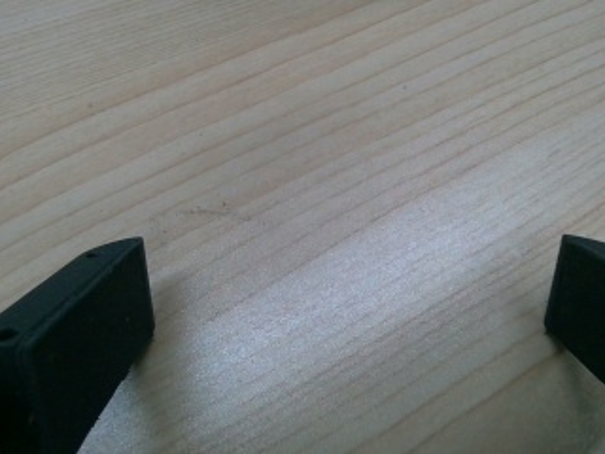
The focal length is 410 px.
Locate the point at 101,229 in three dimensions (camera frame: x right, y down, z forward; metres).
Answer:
(-0.067, 0.001, 0.136)

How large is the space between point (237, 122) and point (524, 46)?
12.7 cm

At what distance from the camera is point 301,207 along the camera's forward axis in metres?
0.139

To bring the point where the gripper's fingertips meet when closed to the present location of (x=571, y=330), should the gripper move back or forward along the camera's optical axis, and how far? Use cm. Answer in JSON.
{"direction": "back", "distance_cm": 2.4}

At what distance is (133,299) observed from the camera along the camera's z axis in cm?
8.6

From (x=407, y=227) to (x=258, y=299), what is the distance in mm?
54

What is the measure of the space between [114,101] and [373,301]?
0.412ft

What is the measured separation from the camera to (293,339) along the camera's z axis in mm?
120

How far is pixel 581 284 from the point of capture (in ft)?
0.280

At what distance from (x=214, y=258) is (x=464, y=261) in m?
0.079

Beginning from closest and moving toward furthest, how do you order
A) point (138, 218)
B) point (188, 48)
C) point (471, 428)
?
point (471, 428) < point (138, 218) < point (188, 48)

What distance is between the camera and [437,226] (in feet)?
0.444

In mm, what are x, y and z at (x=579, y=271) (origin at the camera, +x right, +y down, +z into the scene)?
(58, 9, 85)

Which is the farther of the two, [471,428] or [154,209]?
[154,209]

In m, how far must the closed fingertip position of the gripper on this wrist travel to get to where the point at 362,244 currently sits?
0.021

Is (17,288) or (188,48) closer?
(17,288)

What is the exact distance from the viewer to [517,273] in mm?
128

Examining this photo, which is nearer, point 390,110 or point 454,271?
point 454,271

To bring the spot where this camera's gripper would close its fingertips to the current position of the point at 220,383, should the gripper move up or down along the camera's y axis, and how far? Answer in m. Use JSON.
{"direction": "down", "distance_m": 0.036}

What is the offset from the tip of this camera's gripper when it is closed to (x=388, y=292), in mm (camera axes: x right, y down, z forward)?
(16, 12, 12)

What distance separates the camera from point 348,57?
170mm

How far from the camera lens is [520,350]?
117 millimetres

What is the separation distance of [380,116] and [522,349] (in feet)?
0.305

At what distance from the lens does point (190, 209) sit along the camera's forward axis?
139 mm

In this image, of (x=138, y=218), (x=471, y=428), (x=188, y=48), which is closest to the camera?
(x=471, y=428)

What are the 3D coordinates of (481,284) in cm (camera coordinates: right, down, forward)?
(5.5, 1.8, 12.6)

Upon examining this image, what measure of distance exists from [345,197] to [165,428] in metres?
0.088
